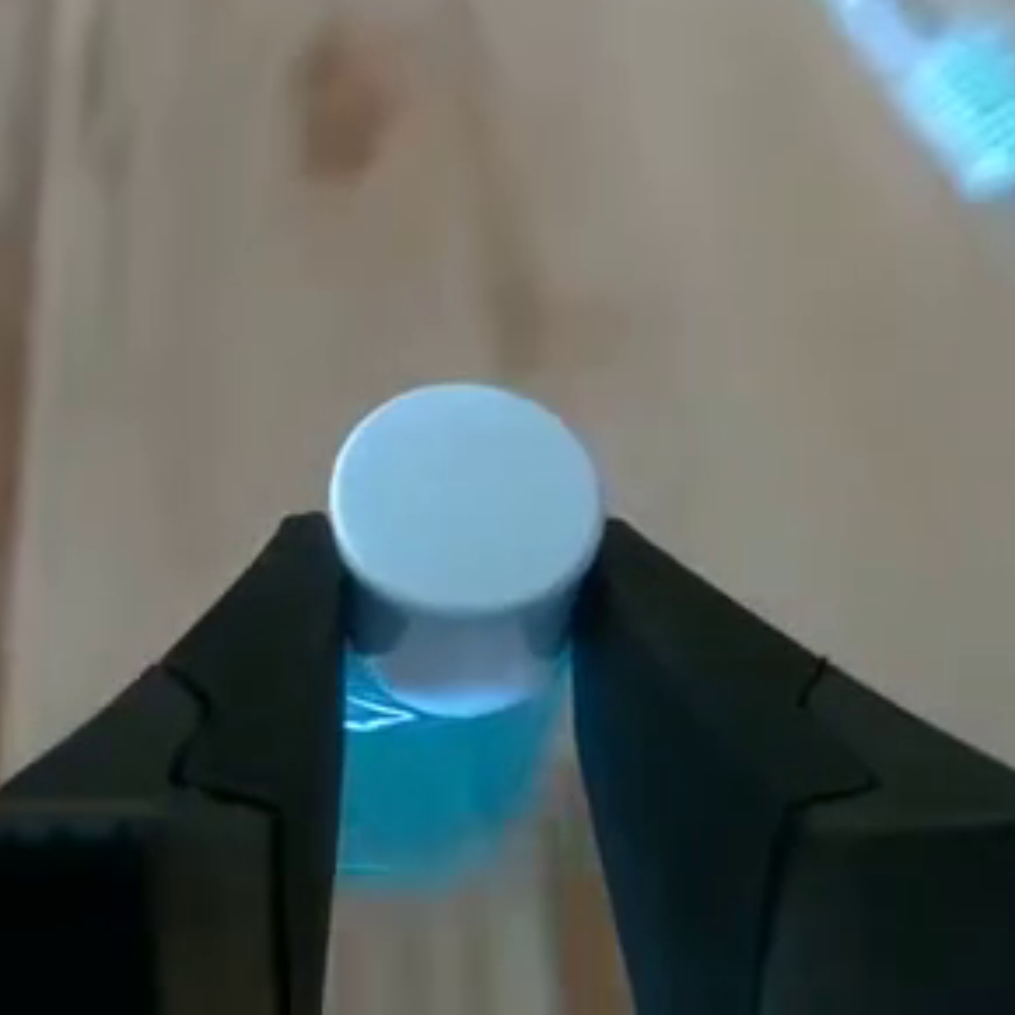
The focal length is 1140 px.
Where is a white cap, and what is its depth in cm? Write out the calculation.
Location: (463, 488)
Edges: (444, 388), (503, 704)
Size in the image = √((503 - 444)² + (704 - 388)²) = 321 px
Actual size ≈ 2.9 cm
Distance = focal length · actual size / size in the image = 1140 · 2.9 / 321 = 10.3 cm
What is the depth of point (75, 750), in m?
0.065
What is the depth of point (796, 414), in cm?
20.8
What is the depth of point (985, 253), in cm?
21.6
